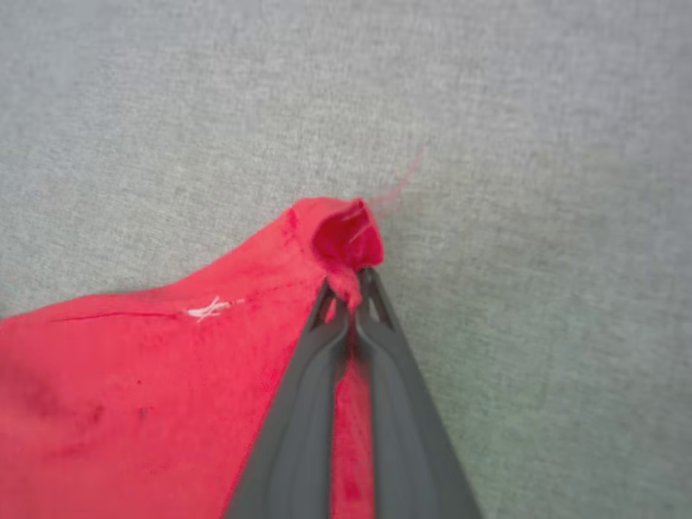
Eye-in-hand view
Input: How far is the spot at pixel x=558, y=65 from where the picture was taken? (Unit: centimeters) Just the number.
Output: 13
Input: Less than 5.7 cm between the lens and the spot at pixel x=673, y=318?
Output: Nope.
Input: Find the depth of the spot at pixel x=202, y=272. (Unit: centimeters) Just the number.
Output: 14
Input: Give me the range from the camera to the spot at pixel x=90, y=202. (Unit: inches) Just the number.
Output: 6
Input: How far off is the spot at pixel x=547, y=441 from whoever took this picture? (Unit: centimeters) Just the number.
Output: 11
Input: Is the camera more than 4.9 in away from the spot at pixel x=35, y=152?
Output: Yep.
